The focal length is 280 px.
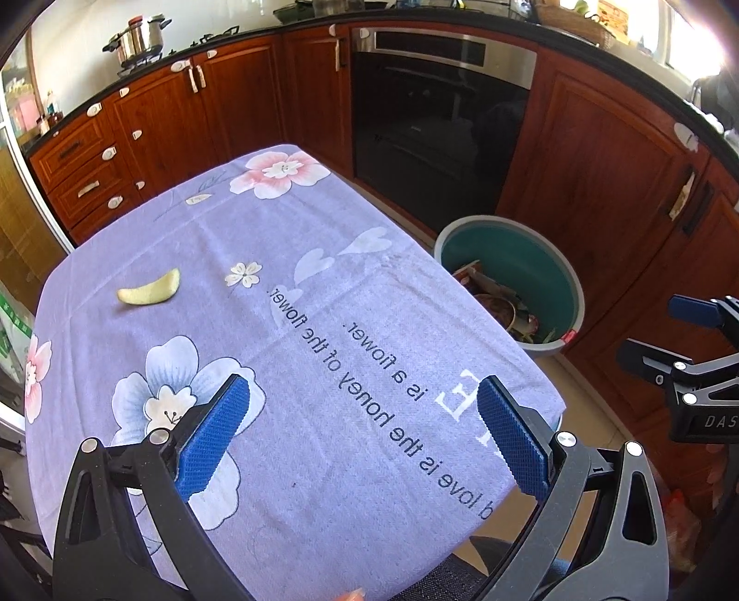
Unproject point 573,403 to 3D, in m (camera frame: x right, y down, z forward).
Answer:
(0.609, 0.297, 0.606)

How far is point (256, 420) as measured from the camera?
185 millimetres

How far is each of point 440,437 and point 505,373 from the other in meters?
0.08

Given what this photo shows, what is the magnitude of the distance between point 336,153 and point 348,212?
898 millimetres

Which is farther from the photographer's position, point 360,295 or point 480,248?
point 480,248

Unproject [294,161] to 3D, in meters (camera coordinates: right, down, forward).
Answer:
(-0.107, -0.224, 0.414)

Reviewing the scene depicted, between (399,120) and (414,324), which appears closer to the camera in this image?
(414,324)

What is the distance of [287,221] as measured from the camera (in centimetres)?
31.8

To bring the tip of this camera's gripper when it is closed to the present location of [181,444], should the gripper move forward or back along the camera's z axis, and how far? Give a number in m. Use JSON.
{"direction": "back", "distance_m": 0.068}

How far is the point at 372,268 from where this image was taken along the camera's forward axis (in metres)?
0.27

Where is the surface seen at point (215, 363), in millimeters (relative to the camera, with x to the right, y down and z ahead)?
(-122, 53, 211)

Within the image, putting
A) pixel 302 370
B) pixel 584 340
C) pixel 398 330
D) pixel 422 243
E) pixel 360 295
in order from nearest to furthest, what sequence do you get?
1. pixel 302 370
2. pixel 398 330
3. pixel 360 295
4. pixel 584 340
5. pixel 422 243

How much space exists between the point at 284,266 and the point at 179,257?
0.473ft

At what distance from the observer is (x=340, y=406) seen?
0.19 metres

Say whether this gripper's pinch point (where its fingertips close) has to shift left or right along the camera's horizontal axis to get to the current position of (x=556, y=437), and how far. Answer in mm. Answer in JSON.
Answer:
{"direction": "right", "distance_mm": 59}

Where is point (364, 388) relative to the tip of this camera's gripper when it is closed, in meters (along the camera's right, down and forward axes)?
(0.003, 0.030, 0.071)

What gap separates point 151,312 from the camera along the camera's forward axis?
24.2cm

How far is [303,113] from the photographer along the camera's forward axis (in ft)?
3.53

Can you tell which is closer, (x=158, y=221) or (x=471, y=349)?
(x=471, y=349)

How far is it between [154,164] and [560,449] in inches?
55.77

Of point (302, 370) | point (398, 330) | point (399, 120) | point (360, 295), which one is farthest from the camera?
point (399, 120)

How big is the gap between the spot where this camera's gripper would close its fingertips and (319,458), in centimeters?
8.8

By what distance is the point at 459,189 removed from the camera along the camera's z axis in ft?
2.23

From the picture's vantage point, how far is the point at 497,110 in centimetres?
44.8

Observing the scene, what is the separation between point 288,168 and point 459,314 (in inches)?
13.16

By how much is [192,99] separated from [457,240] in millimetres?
1193

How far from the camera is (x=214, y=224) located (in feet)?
1.06
